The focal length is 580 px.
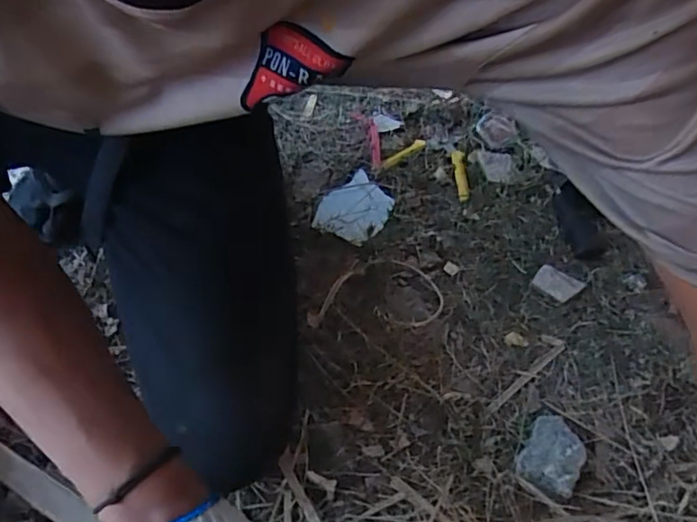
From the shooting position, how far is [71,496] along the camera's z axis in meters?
0.565

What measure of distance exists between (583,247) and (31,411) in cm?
62.2

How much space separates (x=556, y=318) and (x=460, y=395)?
0.508ft

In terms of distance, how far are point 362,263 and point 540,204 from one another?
262mm

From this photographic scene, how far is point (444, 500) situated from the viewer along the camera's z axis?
56.4cm

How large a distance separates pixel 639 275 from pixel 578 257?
0.072m

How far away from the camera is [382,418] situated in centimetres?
61.6

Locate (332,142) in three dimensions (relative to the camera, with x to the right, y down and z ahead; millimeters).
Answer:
(-23, -173, 844)

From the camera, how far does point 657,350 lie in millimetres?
649

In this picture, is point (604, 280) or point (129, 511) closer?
point (129, 511)

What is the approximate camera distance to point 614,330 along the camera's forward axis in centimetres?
67.1

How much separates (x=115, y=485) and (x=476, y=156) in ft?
2.097

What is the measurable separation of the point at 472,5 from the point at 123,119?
21.0 cm

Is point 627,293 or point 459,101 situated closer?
point 627,293

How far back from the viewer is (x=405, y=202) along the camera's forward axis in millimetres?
783

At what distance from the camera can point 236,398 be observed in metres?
0.494

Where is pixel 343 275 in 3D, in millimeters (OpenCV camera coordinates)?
(-6, 18, 713)

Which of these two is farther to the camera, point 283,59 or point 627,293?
point 627,293

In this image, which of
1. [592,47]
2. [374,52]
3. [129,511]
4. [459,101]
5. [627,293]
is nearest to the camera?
[592,47]

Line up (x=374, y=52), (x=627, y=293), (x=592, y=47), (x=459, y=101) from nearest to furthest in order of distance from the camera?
(x=592, y=47) < (x=374, y=52) < (x=627, y=293) < (x=459, y=101)

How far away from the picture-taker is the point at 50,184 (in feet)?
2.378

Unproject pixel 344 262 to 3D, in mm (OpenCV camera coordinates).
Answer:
(-5, 2, 723)

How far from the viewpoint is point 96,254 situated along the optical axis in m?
0.535
